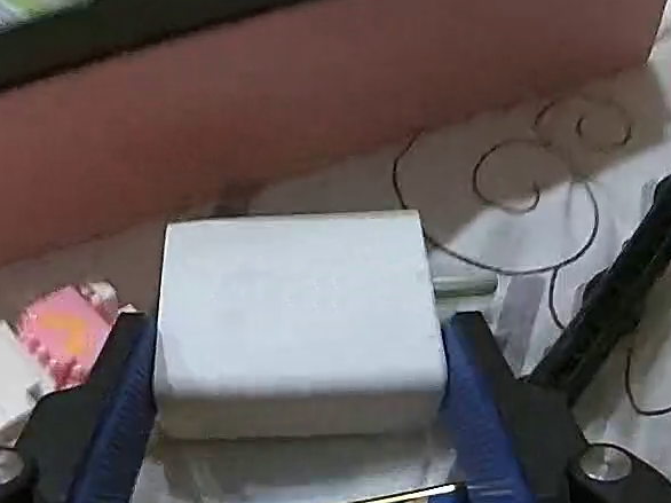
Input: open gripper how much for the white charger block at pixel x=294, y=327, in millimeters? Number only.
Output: 46
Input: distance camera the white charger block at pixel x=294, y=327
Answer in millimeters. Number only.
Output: 111
